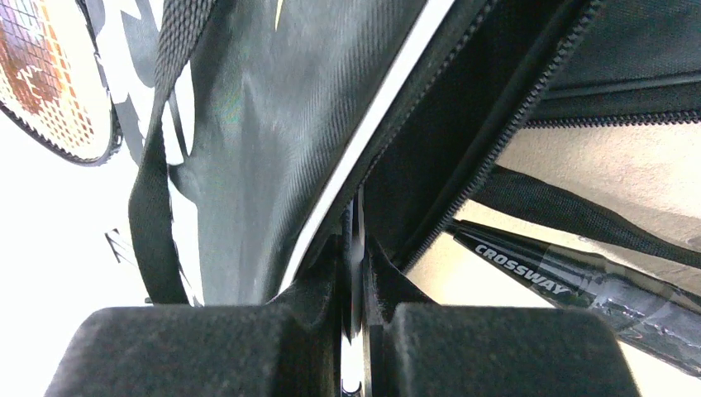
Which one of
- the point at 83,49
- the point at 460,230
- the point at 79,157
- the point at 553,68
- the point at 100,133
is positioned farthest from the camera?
the point at 79,157

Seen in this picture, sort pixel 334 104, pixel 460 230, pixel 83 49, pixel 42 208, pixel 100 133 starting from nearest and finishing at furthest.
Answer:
pixel 334 104
pixel 460 230
pixel 83 49
pixel 100 133
pixel 42 208

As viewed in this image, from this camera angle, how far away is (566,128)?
0.450 ft

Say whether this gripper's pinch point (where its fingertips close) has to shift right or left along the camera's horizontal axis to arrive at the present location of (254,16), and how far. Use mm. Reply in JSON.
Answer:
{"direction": "left", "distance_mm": 27}

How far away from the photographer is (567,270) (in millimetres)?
122

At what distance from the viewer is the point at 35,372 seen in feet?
2.001

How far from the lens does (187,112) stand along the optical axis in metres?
0.141

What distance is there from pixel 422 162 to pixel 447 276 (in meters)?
0.100

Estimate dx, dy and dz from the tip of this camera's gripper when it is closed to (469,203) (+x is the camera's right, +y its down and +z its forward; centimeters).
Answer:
(5.5, -1.6, 2.0)

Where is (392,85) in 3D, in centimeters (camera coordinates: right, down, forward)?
(0.7, -2.3, 7.0)

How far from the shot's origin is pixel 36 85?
10.38 inches

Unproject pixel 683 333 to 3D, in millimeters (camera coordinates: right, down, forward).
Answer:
(102, 40, 111)

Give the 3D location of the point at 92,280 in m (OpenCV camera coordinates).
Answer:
(-0.483, 0.138, 0.646)

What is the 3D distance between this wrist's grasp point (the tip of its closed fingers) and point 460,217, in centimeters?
5.8

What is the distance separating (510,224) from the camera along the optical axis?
0.160 m

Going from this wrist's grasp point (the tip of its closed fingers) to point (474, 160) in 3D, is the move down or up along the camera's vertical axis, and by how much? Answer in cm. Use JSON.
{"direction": "up", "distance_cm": 3.0}

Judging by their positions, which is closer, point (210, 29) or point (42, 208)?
point (210, 29)

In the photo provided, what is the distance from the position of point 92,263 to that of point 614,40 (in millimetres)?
785

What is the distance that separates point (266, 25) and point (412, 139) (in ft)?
0.191

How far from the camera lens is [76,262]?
61.9 cm

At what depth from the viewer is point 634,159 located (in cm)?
12.9

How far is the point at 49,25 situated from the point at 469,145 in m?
0.261

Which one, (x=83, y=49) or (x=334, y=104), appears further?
(x=83, y=49)

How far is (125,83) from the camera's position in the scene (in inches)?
7.86

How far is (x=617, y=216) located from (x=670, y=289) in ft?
0.107
